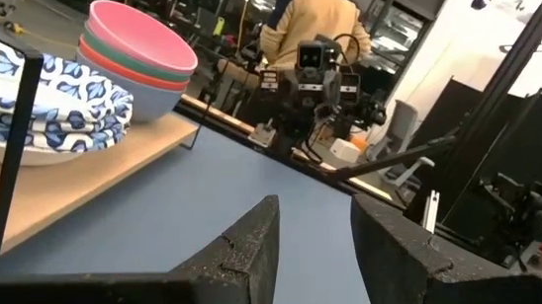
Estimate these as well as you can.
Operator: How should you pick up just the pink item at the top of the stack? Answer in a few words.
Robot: Grip its rim and lift gently.
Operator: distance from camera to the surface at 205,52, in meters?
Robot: Close to 4.23 m.
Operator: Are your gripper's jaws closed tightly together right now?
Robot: No, there is an open gap between the jaws.
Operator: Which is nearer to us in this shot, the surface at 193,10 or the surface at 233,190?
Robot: The closer one is the surface at 233,190.
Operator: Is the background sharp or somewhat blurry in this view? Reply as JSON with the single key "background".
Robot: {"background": "somewhat blurry"}
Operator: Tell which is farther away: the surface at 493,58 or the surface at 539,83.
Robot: Looks like the surface at 493,58.
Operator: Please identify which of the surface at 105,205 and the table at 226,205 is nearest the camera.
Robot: That would be the surface at 105,205.
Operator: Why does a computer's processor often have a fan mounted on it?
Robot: The fan carries heat away so the processor doesn't overheat.
